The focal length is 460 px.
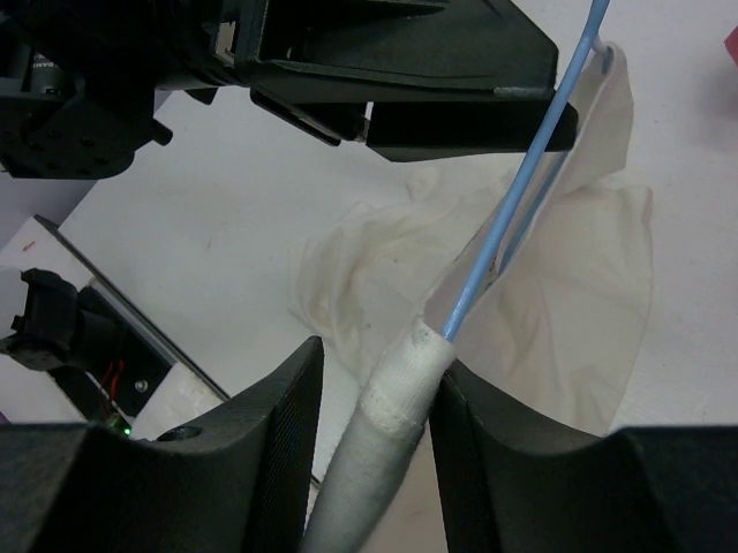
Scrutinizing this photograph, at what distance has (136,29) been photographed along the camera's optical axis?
0.19m

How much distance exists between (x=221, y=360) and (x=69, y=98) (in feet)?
1.16

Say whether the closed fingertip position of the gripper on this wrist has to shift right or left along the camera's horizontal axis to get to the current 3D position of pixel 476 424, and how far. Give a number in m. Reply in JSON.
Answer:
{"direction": "right", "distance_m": 0.019}

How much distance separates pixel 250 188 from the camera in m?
0.59

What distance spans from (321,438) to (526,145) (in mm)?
372

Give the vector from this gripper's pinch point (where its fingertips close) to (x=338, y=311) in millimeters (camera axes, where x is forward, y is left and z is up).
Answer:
(317, 39, -11)

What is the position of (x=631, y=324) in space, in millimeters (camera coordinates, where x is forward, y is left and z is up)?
(398, -224, -36)

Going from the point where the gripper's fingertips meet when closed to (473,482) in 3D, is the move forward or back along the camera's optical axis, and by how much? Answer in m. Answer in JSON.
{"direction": "back", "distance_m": 0.073}

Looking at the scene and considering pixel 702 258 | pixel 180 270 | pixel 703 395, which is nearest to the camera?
pixel 703 395

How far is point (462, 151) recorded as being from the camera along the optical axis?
0.16m

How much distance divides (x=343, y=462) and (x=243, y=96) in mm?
654

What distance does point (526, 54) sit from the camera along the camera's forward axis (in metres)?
0.11

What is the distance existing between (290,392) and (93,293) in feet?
1.98

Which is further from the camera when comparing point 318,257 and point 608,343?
point 318,257

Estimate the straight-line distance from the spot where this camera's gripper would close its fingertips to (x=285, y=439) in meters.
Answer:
0.07

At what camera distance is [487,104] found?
0.15 meters

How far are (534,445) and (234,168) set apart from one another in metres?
0.61

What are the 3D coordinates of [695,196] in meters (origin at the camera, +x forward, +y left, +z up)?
(0.421, -0.298, 0.082)

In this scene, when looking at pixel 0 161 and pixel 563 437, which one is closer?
pixel 563 437

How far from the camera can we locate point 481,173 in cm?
48.6

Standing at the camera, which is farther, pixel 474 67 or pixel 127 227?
pixel 127 227

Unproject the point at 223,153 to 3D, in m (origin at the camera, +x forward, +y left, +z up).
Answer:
(0.627, 0.215, 0.180)

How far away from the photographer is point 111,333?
52.9 centimetres

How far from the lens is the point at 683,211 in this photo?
42.0cm

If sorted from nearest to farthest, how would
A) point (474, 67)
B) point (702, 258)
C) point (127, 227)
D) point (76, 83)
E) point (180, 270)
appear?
point (474, 67) → point (76, 83) → point (702, 258) → point (180, 270) → point (127, 227)

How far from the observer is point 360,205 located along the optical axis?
523mm

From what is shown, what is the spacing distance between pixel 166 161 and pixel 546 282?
1.799 feet
